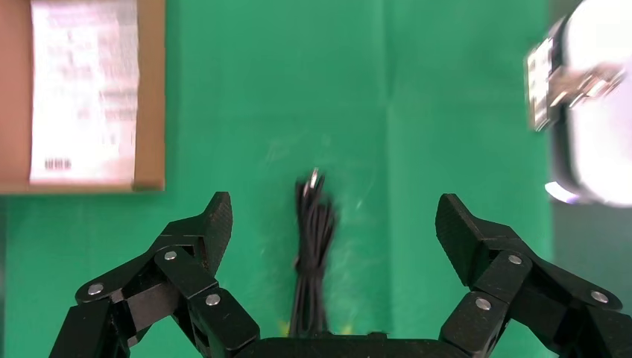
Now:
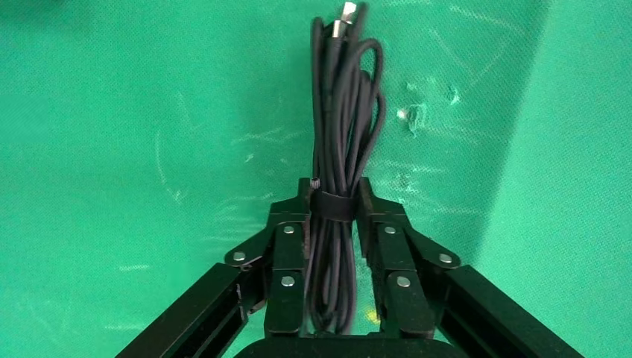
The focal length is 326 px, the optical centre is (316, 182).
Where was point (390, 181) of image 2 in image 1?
[336, 245]
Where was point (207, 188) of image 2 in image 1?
[240, 265]
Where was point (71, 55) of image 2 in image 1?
[165, 208]
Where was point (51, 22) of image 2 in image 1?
[156, 194]
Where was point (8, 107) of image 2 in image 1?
[135, 240]
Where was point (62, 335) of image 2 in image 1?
out of view
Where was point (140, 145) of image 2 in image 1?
hidden
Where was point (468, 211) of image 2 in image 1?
[382, 255]
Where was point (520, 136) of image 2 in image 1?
[397, 210]
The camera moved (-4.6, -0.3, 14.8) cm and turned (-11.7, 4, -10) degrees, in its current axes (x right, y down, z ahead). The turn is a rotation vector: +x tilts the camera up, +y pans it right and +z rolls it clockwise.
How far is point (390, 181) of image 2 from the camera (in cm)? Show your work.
Same point in image 1: (336, 245)
Lens distortion: small
Corrected for the turn = (336, 245) rotated by (11.7, -4, 10) degrees = (308, 178)
Disparity in x = 308 - 390 = -82 px
Pixels from centre = 308 - 316 = -8 px
Depth = (focal length * move right - pixels from centre * move ahead) / disparity = (326 * (-4.6) - (-8) * 14.8) / (-82) = (-1499.6 - (-118.4)) / (-82) = -1381.2 / (-82) = 16.8 cm
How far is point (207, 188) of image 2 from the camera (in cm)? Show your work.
Same point in image 1: (240, 265)
Lens distortion: small
Corrected for the turn = (240, 265) rotated by (11.7, -4, 10) degrees = (210, 182)
Disparity in y = 182 - 188 = -6 px, too small to triangulate
Depth ≈ 17.7 cm
